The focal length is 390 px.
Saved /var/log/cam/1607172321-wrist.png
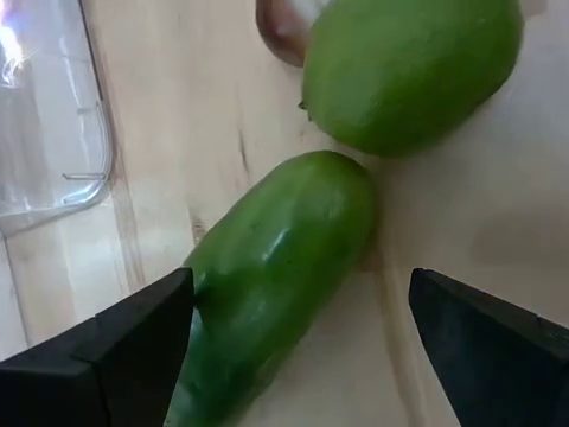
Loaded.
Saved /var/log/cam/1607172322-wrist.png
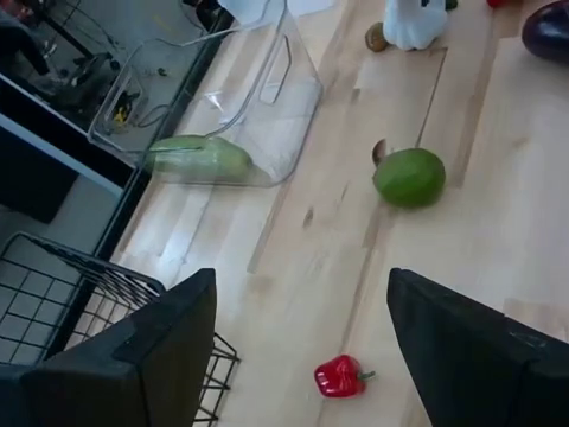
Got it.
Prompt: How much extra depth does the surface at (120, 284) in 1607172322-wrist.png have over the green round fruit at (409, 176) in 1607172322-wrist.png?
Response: 5.3 cm farther.

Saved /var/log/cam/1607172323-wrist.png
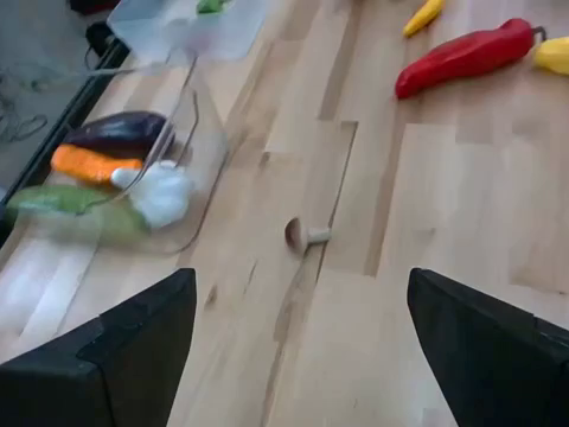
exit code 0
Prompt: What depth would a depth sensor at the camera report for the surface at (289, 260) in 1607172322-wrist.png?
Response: Roughly 35.8 cm from the viewpoint.

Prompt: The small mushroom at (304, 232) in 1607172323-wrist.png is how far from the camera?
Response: 30.3 cm.

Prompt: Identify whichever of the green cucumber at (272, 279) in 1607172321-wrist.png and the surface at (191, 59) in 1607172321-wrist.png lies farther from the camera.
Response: The more distant is the surface at (191, 59) in 1607172321-wrist.png.

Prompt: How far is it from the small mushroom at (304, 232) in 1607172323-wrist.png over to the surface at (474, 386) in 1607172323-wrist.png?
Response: Just about 22.6 cm.

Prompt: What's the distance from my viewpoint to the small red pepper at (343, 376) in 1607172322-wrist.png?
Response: 26.6 cm.

